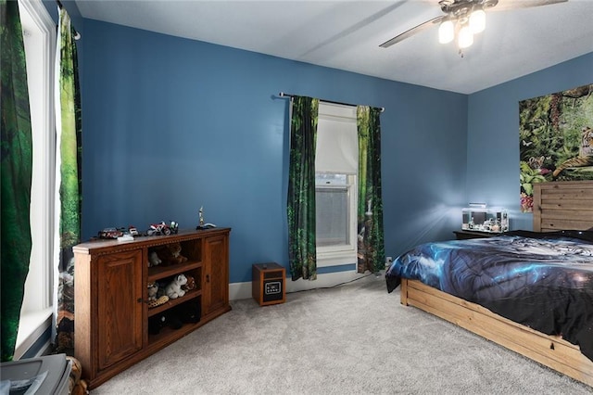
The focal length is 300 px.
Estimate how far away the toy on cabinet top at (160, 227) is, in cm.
234.2
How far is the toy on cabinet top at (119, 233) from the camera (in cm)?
208.8
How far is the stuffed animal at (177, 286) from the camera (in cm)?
239.8
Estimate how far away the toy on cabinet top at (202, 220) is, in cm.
283.6
